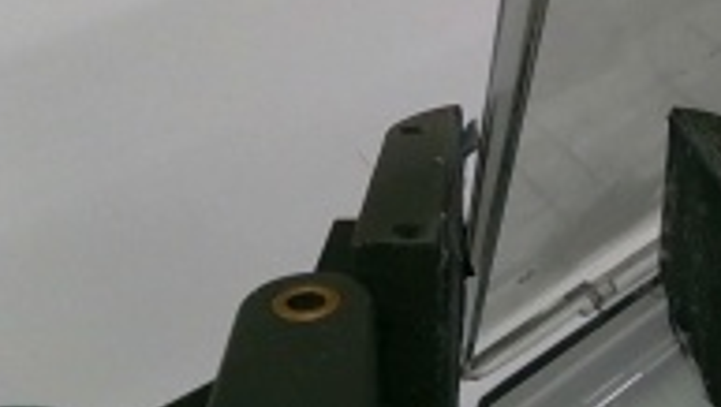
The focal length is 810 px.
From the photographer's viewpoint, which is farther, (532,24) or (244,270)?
(244,270)

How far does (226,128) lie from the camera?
0.719ft

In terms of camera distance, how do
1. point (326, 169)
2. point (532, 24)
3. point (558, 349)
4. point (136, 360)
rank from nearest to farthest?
point (532, 24) → point (558, 349) → point (136, 360) → point (326, 169)

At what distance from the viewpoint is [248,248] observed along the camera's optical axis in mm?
203

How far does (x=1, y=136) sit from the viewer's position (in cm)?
21.9

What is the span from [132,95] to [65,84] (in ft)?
0.058

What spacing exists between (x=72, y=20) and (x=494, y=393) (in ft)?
0.537

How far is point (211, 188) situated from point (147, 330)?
0.038 metres

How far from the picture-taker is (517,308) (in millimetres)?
145

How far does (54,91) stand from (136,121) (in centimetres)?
2.3

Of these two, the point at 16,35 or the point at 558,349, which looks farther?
the point at 16,35

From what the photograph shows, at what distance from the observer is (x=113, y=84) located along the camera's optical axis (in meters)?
0.226

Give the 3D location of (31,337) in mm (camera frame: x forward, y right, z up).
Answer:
(194, -71, -30)

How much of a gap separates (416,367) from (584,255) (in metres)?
0.078

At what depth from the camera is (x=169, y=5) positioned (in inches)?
9.38

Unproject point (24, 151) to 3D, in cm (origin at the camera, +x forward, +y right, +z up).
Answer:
(21.6, -8.2, 1.3)

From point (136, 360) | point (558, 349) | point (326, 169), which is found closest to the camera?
point (558, 349)

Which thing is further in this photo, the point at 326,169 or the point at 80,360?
the point at 326,169

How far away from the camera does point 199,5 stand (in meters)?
0.238

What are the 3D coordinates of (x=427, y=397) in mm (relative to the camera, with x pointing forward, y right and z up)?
(80, 7, -19)

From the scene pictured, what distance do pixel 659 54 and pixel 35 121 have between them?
17.1 cm

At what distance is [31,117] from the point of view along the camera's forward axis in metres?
0.221

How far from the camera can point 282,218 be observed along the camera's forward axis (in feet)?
0.679
